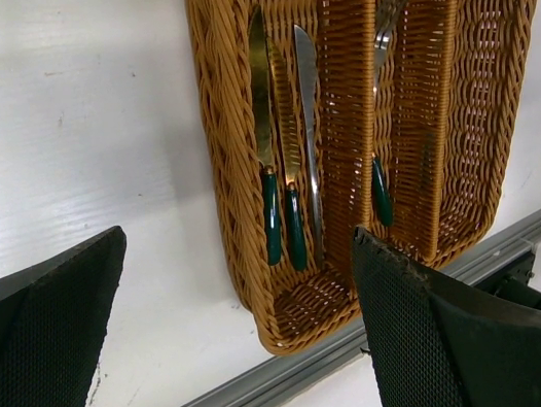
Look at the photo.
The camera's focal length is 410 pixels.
[INFO] the dark green handle @ 294,218 lateral offset: Right 3.9 cm.
[INFO] axial distance tip to the dark green handle @ 294,218: 10.8 cm.
